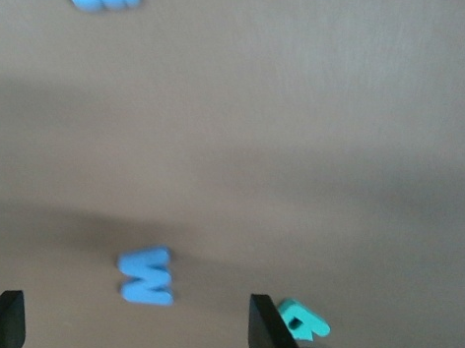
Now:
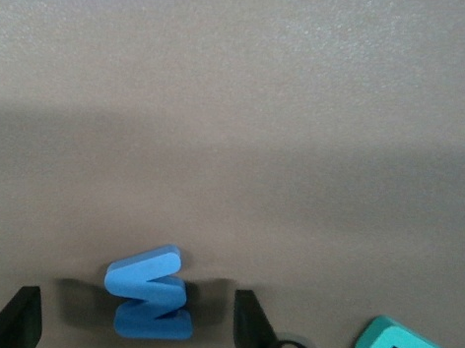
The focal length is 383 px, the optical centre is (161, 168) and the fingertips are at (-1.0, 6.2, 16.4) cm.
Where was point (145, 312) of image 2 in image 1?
[142, 285]
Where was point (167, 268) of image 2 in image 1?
[159, 260]
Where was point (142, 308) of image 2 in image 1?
[140, 283]
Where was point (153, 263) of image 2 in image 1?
[149, 256]
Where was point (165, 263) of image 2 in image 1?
[157, 257]
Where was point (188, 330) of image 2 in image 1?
[170, 299]
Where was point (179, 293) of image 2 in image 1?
[166, 276]
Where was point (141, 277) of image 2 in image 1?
[140, 264]
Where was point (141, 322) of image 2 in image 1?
[139, 292]
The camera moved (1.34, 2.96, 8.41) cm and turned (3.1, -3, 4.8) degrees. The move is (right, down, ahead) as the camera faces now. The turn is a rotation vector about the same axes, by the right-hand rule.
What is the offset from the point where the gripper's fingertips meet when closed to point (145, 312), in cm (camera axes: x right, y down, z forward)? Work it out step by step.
In image 1: (142, 285)
Lens distortion: small
Without the rotation = (142, 285) rotated by (-3.1, 3, -4.8) degrees = (173, 308)
Parallax in x = 173 - 145 = 28 px
Pixels from centre = 173 - 161 = 12 px
Depth = (focal length · move right - pixels from centre · move ahead) / parallax = (383 · 1.34 - 12 · 8.41) / 28 = (513.22 - 100.92) / 28 = 412.3 / 28 = 14.7 cm
Right of the camera = (x - centre x) · depth / focal length = (145 - 161) · 14.7 / 383 = -0.6 cm
Down from the camera = (y - centre y) · depth / focal length = (312 - 168) · 14.7 / 383 = 5.5 cm
Offset = (right, down, depth) - fingertips = (-0.6, 5.5, 14.7) - (-1.0, 6.2, 16.4) = (0.4, -0.7, -1.7) cm
Between the fingers? yes
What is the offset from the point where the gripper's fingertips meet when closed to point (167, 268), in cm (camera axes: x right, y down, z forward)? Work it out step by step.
In image 1: (159, 260)
Lens distortion: small, but the parallax is too slight for a reliable depth
Depth by eye ≈ 14.9 cm
Right of the camera = (x - centre x) · depth / focal length = (167 - 161) · 14.9 / 383 = 0.2 cm
Down from the camera = (y - centre y) · depth / focal length = (268 - 168) · 14.9 / 383 = 3.9 cm
Offset = (right, down, depth) - fingertips = (0.2, 3.9, 14.9) - (-1.0, 6.2, 16.4) = (1.2, -2.3, -1.5) cm
Between the fingers? no
